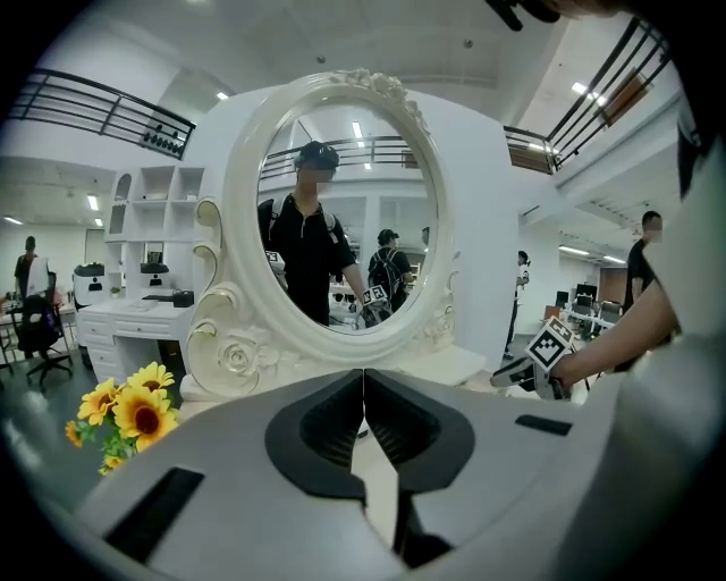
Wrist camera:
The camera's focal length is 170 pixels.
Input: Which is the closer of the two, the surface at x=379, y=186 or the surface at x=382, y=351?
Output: surface at x=382, y=351
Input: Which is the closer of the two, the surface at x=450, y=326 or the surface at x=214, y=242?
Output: surface at x=214, y=242
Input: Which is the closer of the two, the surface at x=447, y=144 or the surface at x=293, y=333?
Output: surface at x=293, y=333
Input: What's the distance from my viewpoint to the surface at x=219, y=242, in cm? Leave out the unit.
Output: 19.6
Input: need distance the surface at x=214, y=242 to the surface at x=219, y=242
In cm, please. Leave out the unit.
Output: 0.7
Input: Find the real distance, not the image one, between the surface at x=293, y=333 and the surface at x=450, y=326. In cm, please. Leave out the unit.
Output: 48.1
